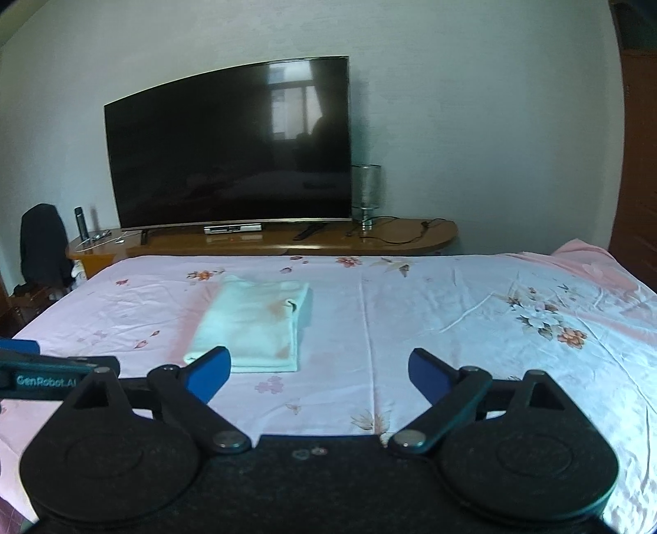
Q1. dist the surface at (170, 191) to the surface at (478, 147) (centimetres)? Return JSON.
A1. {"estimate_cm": 151}

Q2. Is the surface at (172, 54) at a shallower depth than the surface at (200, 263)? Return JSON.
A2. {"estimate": false}

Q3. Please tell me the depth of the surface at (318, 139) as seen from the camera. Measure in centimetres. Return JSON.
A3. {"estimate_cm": 113}

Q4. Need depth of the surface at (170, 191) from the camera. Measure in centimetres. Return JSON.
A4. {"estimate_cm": 127}

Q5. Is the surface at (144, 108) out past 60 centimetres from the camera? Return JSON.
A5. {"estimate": true}

